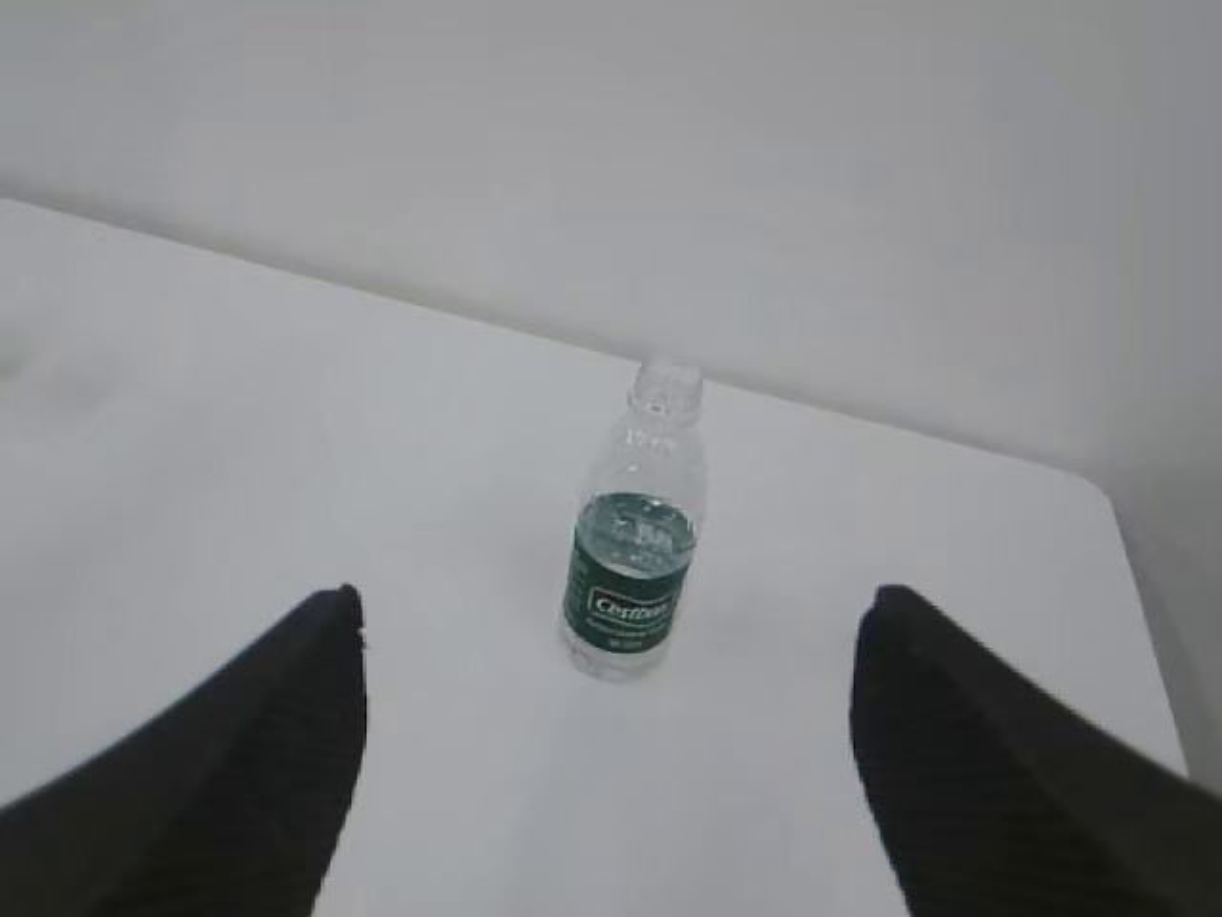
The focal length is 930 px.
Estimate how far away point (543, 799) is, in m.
0.418
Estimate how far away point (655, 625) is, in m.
0.456
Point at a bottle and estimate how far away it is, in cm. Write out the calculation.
Pixel: (634, 537)
Edges: (577, 506), (700, 535)
Size in pixels = sqrt((700 - 577)^2 + (535 - 506)^2) = 126 px
Real size: about 5.9 cm
Distance from the camera = focal length * real size / size in pixels = 930 * 5.9 / 126 = 43.5 cm
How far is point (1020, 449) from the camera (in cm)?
70.1
